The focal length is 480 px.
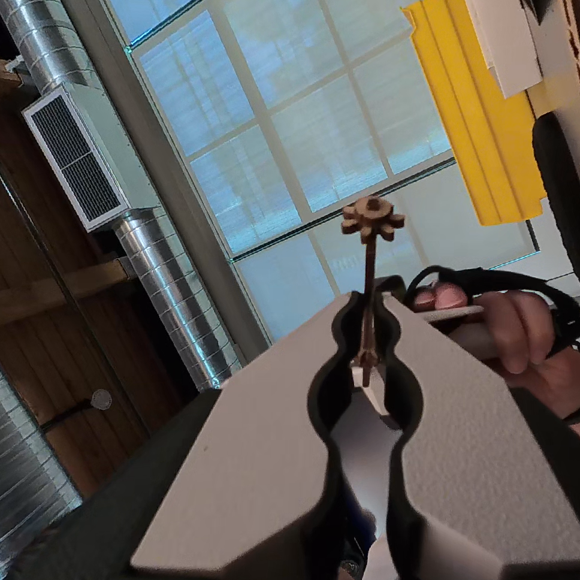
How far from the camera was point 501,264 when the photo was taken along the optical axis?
2922mm

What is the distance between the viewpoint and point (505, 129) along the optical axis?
1.884ft

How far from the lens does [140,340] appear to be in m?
3.54

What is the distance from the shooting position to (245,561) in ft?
0.21

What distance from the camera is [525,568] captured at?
56mm

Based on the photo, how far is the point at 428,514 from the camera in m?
0.07

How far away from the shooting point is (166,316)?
3.09 meters

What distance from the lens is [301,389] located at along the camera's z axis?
0.09 metres
